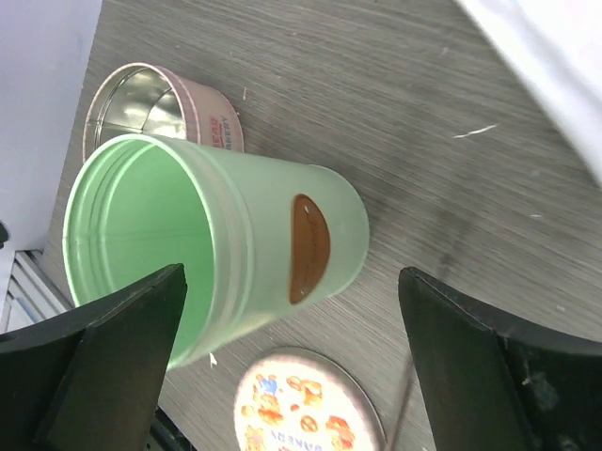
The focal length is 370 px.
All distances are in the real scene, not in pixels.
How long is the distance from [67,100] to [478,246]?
1.730 feet

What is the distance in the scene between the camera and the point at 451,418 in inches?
3.92

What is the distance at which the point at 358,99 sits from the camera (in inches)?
10.35

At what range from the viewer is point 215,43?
1.083 feet

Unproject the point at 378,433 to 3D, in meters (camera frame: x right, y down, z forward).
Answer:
(0.059, 0.147, 0.264)

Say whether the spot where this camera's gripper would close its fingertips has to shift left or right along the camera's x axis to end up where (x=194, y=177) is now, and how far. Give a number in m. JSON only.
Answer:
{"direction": "left", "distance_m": 0.035}

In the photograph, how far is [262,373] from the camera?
0.992 feet

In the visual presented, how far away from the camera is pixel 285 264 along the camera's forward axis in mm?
169

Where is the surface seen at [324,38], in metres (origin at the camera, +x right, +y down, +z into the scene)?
(0.022, -0.143, 0.274)

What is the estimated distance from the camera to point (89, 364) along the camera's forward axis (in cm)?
8.3

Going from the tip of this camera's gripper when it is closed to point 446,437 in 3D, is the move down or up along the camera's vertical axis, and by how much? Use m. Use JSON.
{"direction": "down", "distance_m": 0.041}

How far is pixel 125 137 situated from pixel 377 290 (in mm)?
188

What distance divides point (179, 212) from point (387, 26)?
18.7cm

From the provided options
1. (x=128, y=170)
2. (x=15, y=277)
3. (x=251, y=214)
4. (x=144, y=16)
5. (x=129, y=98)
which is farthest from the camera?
(x=15, y=277)

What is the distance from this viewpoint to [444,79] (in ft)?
0.765

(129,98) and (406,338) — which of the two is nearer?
(406,338)

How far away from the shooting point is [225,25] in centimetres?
32.3

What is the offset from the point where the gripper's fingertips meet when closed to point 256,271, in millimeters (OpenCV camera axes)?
(-14, -1, 3)

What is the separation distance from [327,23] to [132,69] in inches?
6.42

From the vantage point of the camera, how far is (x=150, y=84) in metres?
0.332

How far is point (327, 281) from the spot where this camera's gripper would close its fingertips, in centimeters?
7.0

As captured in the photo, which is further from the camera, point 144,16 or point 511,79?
point 144,16

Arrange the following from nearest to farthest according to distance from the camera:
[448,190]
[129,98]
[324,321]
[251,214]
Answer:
[251,214], [448,190], [324,321], [129,98]

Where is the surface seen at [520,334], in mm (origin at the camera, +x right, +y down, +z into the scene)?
(47, 22, 77)

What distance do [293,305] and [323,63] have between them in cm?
18.6

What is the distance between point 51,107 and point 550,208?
56.0cm

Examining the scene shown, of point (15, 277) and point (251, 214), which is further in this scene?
point (15, 277)
